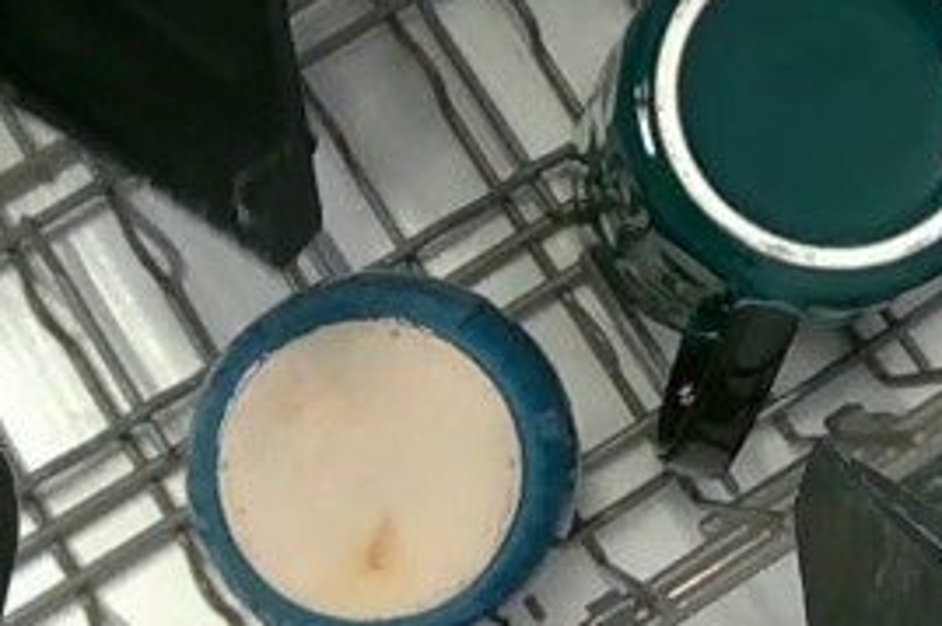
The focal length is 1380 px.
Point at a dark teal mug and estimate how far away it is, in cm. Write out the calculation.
Location: (807, 131)
Edges: (638, 7), (892, 296)
Apparent span = √((892 − 638)² + (296 − 7)²) = 385 px
Real span ≈ 7.5 cm
Distance = focal length × real span ÷ apparent span = 1380 × 7.5 ÷ 385 = 26.9 cm
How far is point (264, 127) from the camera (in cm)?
23.0
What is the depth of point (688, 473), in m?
0.315
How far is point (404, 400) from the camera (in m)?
0.282
